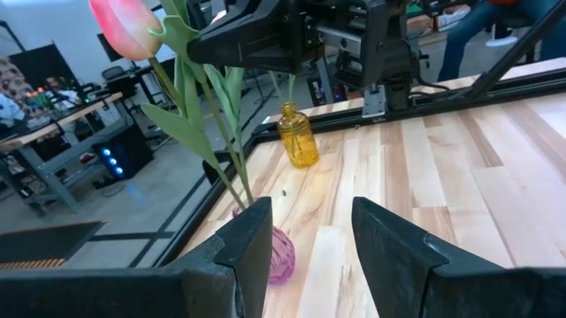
<question>Are my finger tips less than 15 centimeters off from the pink vase? Answer yes or no.</question>
<answer>No</answer>
<question>How do I reposition the tool tip sideways and up or down so it's aimed at the green leaf at column 154, row 111? Use a full sentence.</question>
<answer>The sideways and vertical offset from the gripper's axis to the green leaf at column 154, row 111 is 10.6 centimeters left and 1.9 centimeters up.</answer>
<question>How far is the green leaf at column 154, row 111 in front of your fingers, counting only the direction they point? Use a full sentence.</question>
<answer>The remaining forward travel before the fingers are even with the green leaf at column 154, row 111 is 11.0 centimeters.</answer>
